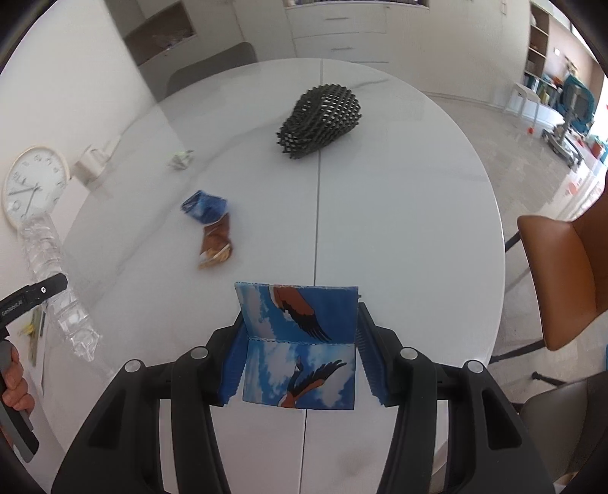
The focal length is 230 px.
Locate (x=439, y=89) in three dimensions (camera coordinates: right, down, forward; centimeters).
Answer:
(127.4, -150.7, 153.6)

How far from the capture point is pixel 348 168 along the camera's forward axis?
27.4cm

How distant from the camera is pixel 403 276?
19.8 centimetres

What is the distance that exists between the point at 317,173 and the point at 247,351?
0.773ft

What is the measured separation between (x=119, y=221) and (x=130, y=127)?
659mm

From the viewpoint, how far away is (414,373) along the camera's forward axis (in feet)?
0.20

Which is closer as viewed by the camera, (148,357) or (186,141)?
(148,357)

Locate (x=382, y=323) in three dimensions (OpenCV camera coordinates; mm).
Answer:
(67, 61, 182)

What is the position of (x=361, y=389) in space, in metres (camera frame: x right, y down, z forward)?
(0.047, 0.111, 0.159)

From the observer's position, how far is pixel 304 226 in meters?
0.24

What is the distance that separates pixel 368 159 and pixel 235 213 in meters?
0.18

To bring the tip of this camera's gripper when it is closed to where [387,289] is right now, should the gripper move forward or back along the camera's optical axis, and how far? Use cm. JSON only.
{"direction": "forward", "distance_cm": 6.6}

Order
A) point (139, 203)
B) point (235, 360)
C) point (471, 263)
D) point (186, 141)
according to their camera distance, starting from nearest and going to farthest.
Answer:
point (235, 360), point (471, 263), point (139, 203), point (186, 141)

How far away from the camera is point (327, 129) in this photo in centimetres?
26.9

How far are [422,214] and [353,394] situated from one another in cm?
20.3

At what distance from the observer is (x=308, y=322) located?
0.291ft

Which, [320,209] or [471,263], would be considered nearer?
[471,263]

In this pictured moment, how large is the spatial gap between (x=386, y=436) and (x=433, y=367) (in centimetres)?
13.3

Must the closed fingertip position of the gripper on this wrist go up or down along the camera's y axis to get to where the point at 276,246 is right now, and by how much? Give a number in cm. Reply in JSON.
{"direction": "up", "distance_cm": 4.1}

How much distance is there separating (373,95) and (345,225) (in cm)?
31.8

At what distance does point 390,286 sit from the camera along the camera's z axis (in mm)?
196

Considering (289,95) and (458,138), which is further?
(289,95)

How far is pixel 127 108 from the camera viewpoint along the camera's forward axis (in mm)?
631

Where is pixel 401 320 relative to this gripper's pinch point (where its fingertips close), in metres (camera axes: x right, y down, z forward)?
(0.082, 0.023, 0.051)

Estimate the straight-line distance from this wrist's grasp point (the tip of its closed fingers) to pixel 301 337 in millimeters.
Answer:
37

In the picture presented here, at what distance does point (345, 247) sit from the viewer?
0.22 meters

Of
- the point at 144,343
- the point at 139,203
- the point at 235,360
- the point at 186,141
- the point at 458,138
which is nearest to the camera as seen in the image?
the point at 235,360
